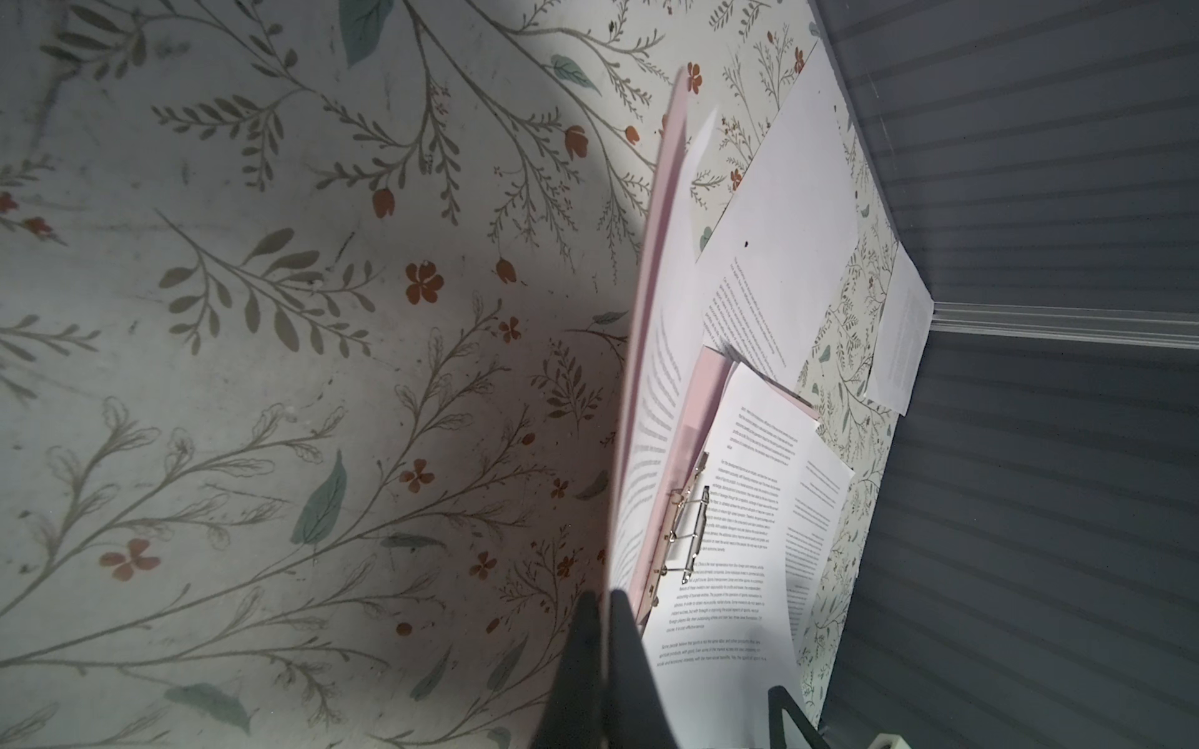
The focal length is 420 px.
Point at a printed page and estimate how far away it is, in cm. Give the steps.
Position in the image: (905, 321)
Opposite edges: (885, 406), (917, 271)
Apparent size = sqrt((917 - 885)**2 + (406 - 271)**2) = 139 px
Real size ~ 21.2 cm
Distance = focal length * real size / apparent size = 420 * 21.2 / 139 = 64.1 cm
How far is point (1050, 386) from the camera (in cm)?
67.7
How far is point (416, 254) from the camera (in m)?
0.17
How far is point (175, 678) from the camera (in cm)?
14.3
